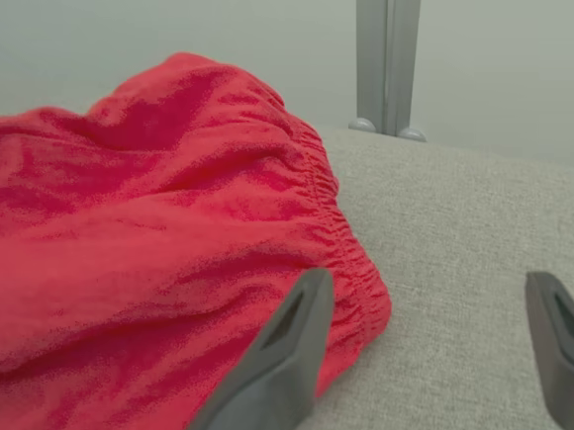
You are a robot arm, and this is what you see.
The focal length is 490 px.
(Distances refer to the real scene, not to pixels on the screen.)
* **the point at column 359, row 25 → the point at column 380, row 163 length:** 13.8 in
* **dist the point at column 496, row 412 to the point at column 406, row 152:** 8.5 in
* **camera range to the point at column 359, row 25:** 24.2 in
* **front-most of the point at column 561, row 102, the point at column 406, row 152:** the point at column 406, row 152
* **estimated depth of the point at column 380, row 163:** 13.0 in
